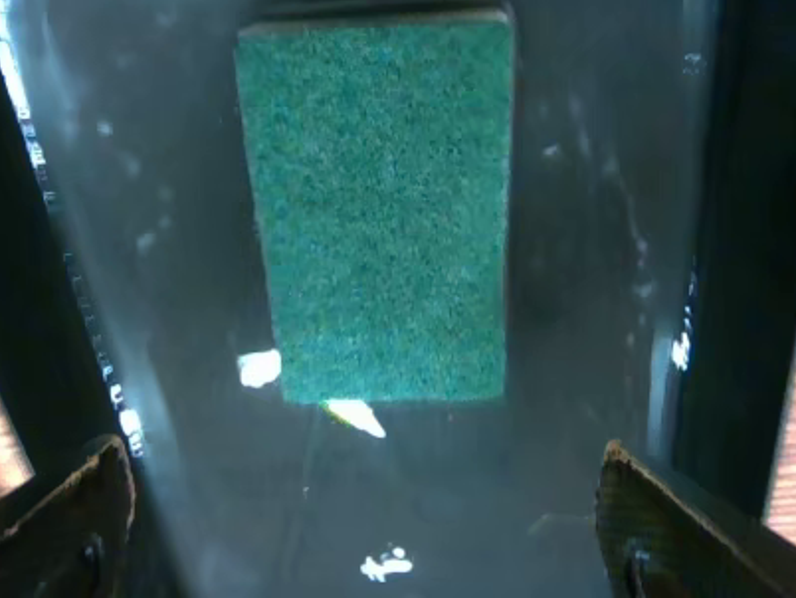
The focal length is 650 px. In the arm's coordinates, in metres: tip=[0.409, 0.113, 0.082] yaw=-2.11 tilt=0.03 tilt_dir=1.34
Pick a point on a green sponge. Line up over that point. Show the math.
Green sponge: pixel (373, 96)
Where the gripper would land: (368, 287)
Gap right in the image: about 0.001 m
Gap up in the image: about 0.044 m
Image right, in the arm's axes = (cos(yaw), sin(yaw)) = (cos(-2.11), sin(-2.11)) = (-0.513, -0.858)
Image up, in the arm's axes = (-sin(yaw), cos(yaw)) = (0.858, -0.513)
Move = gap right * image right + gap up * image up = 0.001 * (-0.513, -0.858) + 0.044 * (0.858, -0.513) = (0.037, -0.023) m
Goal = tip + move = (0.409, 0.113) + (0.037, -0.023) = (0.446, 0.090) m
Length of the move = sqrt(0.037^2 + (-0.023)^2) = 0.044 m
Lined up before moving (within 0.02 m)? 0.044 >= 0.02, so no
